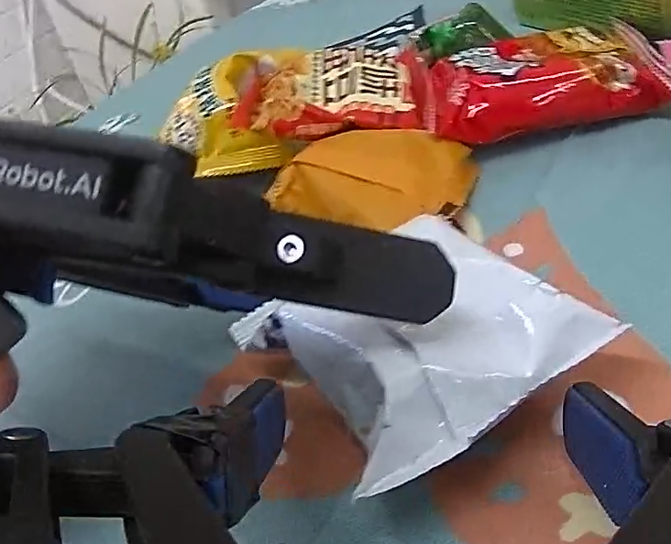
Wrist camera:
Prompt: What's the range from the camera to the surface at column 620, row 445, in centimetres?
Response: 10.1 cm

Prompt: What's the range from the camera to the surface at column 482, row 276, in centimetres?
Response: 16.4 cm

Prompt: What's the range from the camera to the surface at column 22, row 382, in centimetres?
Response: 27.1 cm

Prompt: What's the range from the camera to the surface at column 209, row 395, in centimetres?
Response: 22.4 cm

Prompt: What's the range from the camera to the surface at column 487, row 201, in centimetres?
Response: 25.5 cm

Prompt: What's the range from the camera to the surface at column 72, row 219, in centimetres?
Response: 11.3 cm

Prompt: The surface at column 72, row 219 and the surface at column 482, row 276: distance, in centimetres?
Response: 9.7 cm

